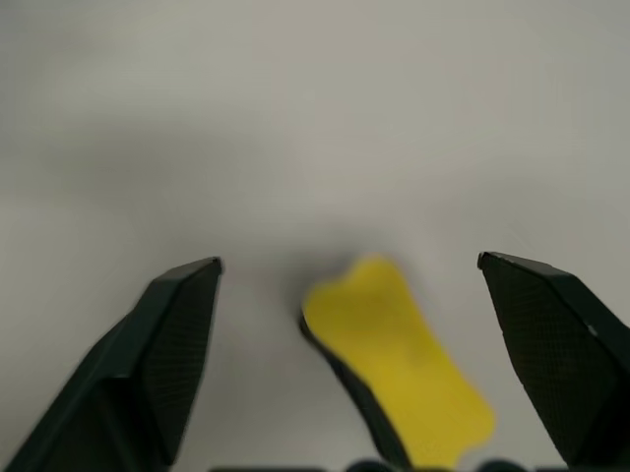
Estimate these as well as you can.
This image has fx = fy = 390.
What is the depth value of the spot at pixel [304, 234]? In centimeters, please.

15.0 centimeters

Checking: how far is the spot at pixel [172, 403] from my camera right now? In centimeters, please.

7.0 centimeters

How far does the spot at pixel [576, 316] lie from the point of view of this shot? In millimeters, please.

67 millimeters

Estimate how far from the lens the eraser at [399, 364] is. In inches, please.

5.3 inches

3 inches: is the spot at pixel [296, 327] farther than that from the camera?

Yes

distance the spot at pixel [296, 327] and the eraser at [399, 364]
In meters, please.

0.038 meters

